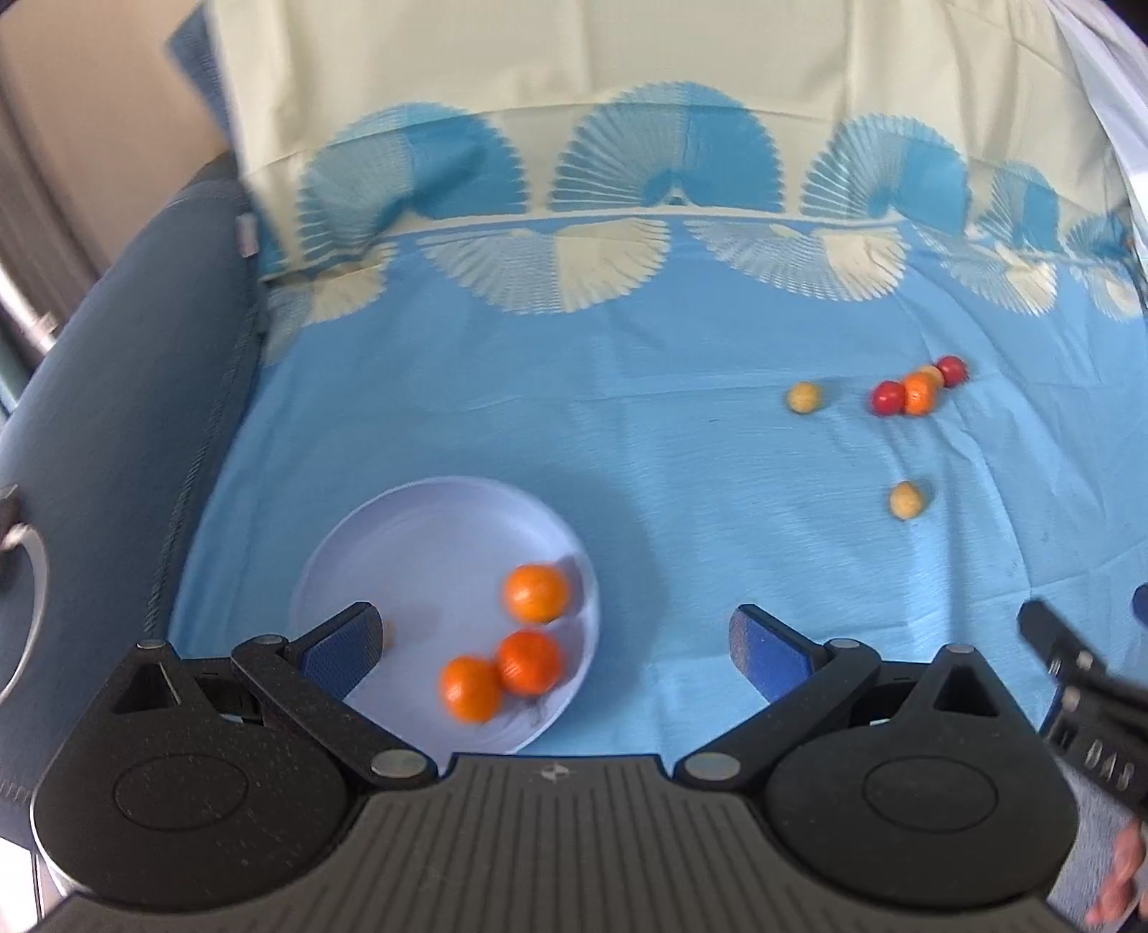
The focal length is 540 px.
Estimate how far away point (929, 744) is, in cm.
5.5
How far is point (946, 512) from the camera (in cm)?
32.3
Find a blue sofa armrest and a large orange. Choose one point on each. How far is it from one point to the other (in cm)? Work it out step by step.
Blue sofa armrest: at (117, 438), depth ≈ 29.1 cm
Large orange: at (528, 656), depth ≈ 27.8 cm
Gap across the image ≈ 33.3 cm
Depth gap = 29.1 − 27.8 = 1.3 cm
Straight-line distance = √(gap across the image² + depth gap²) = √(33.3² + 1.3²) = 33.3 cm
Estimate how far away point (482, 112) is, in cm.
43.9
